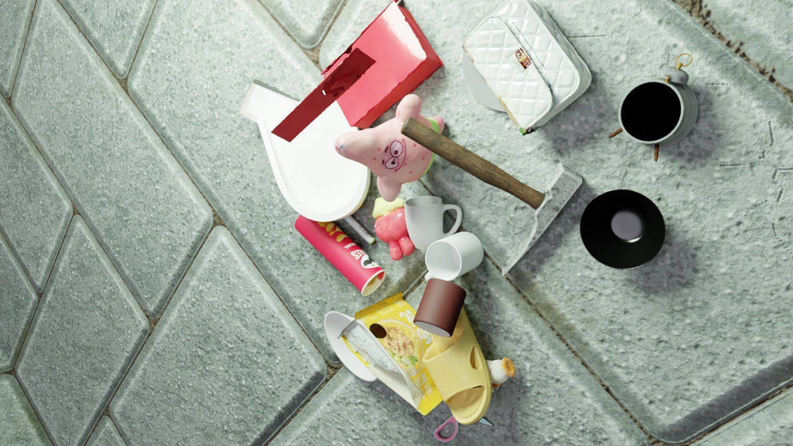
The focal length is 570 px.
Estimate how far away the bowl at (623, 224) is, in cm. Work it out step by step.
Edge pixels: (579, 227), (665, 227)
True size ≈ 13.4 cm
Apparent size = 665 − 579 = 86 px
Depth = focal length × true size / apparent size = 570 × 13.4 / 86 = 88.8 cm
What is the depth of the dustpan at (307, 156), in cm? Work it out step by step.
Edge pixels: (261, 85), (327, 221)
True size ≈ 30.6 cm
Apparent size = √((327 − 261)² + (221 − 85)²) = 151 px
Depth = focal length × true size / apparent size = 570 × 30.6 / 151 = 115.5 cm
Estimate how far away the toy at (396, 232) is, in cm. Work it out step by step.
Edge pixels: (382, 197), (397, 260)
True size ≈ 12.9 cm
Apparent size = √((397 − 382)² + (260 − 197)²) = 65 px
Depth = focal length × true size / apparent size = 570 × 12.9 / 65 = 113.1 cm
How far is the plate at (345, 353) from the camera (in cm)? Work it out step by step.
Edge pixels: (334, 311), (360, 379)
True size ≈ 15.7 cm
Apparent size = √((360 − 334)² + (379 − 311)²) = 73 px
Depth = focal length × true size / apparent size = 570 × 15.7 / 73 = 122.6 cm
